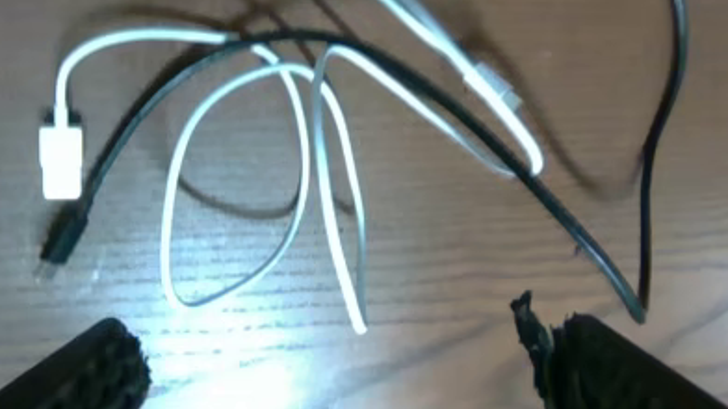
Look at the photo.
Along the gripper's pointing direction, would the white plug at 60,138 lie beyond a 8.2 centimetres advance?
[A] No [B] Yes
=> [B]
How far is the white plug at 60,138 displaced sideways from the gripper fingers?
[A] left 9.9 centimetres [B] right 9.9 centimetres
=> [A]
